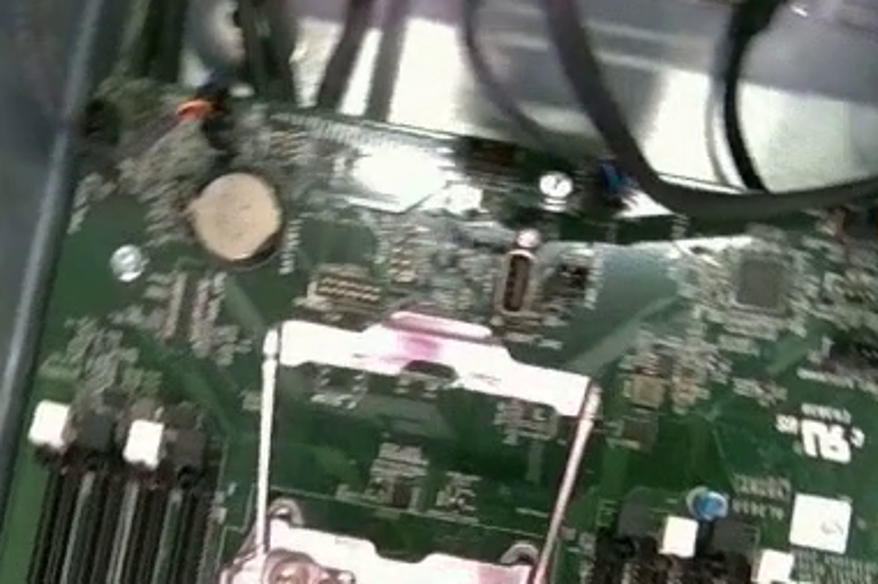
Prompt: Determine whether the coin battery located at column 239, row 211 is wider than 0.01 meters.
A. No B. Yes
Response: B.

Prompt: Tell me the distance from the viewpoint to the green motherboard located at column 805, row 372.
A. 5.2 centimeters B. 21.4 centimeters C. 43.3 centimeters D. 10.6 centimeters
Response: B.

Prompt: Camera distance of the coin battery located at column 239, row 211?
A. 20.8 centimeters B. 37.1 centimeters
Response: A.

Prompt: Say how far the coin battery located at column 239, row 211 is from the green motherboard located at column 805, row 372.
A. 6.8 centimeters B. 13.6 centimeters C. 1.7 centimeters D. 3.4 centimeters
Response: B.

